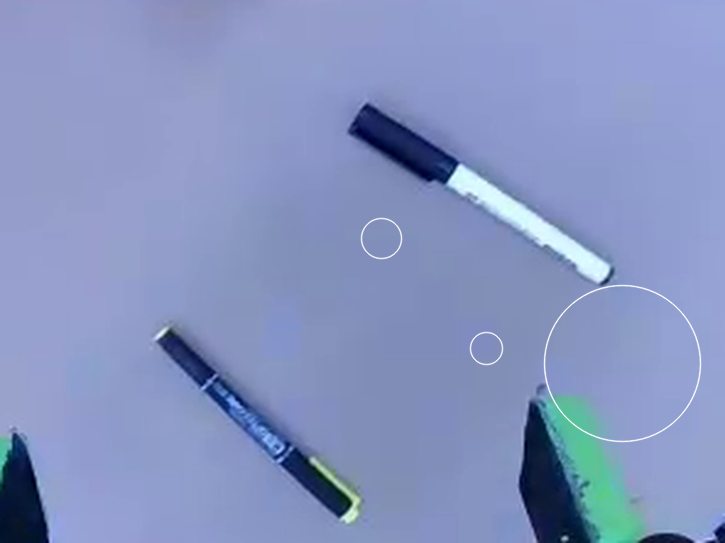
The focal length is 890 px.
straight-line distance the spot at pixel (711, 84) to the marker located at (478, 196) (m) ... 0.12
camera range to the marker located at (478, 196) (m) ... 0.40
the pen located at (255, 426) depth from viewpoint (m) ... 0.43
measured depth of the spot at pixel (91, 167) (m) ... 0.41
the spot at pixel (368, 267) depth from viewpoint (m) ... 0.41
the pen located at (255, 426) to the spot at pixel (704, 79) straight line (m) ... 0.27
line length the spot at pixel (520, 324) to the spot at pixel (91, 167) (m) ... 0.22
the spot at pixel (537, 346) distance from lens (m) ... 0.42
